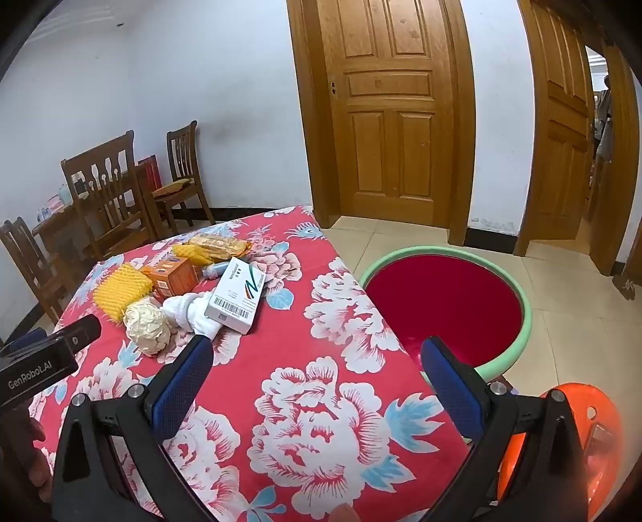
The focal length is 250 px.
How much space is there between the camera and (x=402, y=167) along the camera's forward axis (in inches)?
56.06

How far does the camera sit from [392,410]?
6.37 inches

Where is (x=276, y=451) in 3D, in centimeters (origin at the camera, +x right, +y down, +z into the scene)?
(-3.2, 13.6, 14.3)

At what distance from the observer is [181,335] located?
24.9 centimetres

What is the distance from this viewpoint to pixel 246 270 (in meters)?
0.29

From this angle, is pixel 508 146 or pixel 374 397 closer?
pixel 374 397

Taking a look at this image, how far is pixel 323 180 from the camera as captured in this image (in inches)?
59.27

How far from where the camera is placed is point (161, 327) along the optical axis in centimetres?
22.1

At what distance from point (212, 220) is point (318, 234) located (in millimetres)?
1792

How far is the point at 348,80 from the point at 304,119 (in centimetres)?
40.6

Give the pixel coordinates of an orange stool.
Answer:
(594, 442)

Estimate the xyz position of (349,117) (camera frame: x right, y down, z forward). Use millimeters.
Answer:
(196, -949, 1371)

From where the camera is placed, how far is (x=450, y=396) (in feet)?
0.24

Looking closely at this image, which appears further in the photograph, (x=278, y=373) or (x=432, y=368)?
(x=278, y=373)

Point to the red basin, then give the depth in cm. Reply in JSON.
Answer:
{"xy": [445, 305], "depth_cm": 40.4}

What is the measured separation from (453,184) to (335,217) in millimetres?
842

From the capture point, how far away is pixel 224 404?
0.585 feet

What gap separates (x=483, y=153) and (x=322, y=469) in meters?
1.41
